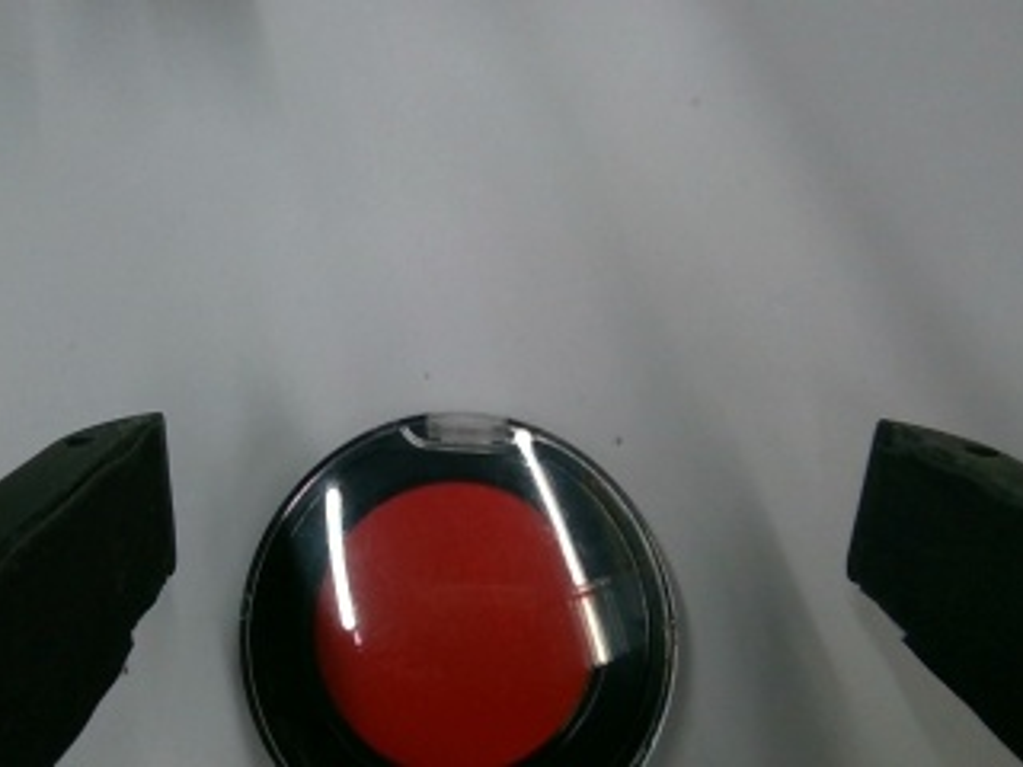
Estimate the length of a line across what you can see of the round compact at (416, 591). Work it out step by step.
Actual size ≈ 6.0 cm
Opposite edges: (247, 591), (669, 591)
Size in the image = 669 − 247 = 422 px
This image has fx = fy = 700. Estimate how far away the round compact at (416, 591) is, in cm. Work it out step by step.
Depth = focal length × actual size / size in the image = 700 × 6.0 / 422 = 10.0 cm
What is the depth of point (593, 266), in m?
0.125
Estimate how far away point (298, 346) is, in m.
0.121
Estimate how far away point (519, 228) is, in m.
0.128
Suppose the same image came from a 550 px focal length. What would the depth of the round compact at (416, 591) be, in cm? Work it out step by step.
Depth = focal length × actual size / size in the image = 550 × 6.0 / 422 = 7.8 cm
